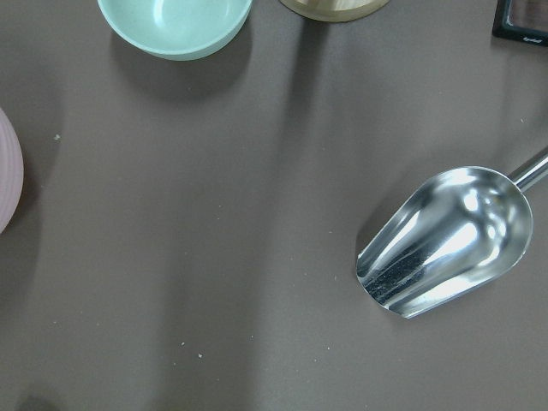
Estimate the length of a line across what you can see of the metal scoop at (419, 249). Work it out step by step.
Physical size ≈ 14.9 cm
Edge pixels: (359, 280), (524, 197)
Apparent size = √((524 − 359)² + (280 − 197)²) = 185 px
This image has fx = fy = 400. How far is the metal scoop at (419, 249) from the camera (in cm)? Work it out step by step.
Depth = focal length × physical size / apparent size = 400 × 14.9 / 185 = 32.2 cm
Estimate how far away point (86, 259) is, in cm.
37.3
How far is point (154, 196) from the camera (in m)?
0.373
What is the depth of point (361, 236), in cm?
36.5
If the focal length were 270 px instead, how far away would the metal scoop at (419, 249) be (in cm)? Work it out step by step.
Depth = focal length × physical size / apparent size = 270 × 14.9 / 185 = 21.7 cm
